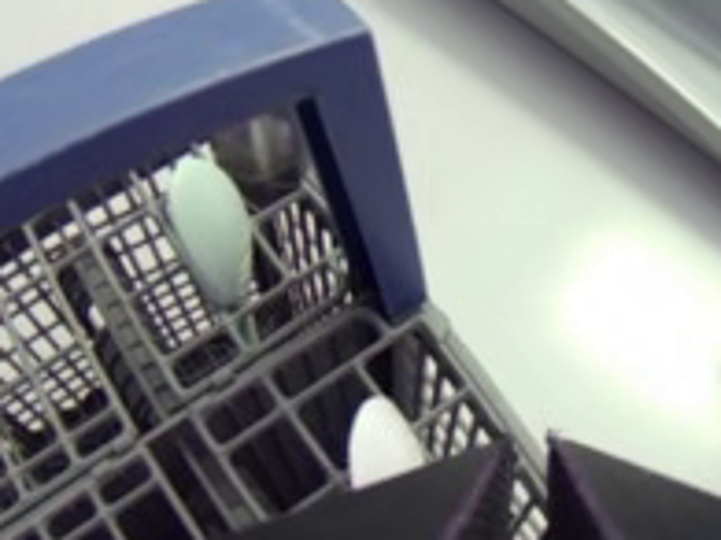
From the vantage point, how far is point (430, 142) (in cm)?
35.5

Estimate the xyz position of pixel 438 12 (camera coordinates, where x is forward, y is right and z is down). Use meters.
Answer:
(0.393, 0.035, -0.125)

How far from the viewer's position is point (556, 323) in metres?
0.311

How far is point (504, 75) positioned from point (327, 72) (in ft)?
0.856

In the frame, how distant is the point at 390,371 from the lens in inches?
7.35

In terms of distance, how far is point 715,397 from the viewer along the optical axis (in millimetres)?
291

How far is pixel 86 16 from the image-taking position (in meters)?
0.407

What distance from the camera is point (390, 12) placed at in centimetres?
39.5

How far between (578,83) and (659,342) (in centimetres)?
13.2

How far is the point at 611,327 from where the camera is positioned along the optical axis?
0.308m

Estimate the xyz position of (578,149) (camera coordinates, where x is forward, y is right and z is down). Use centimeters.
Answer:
(35.0, 9.3, -5.2)

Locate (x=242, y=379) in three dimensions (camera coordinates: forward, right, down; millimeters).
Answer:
(174, -25, 23)

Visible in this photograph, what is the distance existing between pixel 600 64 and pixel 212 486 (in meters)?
0.268

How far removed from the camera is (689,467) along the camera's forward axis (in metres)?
0.279

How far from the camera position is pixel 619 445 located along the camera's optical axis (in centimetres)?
28.6

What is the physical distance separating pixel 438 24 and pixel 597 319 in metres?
0.168
